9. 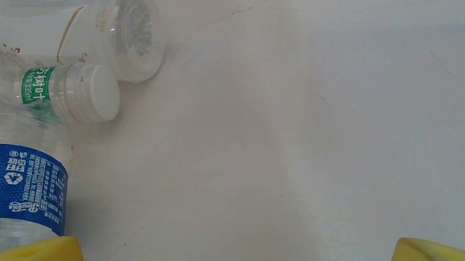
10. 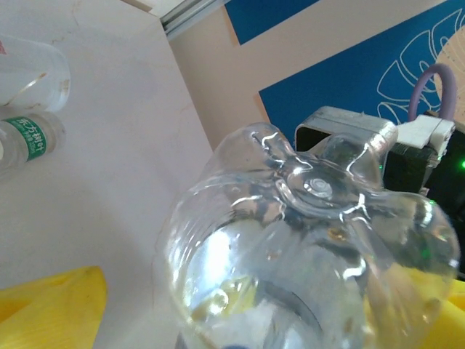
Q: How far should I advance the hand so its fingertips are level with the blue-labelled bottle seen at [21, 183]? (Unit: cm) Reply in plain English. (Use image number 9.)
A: Something like 5.1cm.
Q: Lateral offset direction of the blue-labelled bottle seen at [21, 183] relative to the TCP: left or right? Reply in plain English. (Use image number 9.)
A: For the blue-labelled bottle seen at [21, 183], it's left.
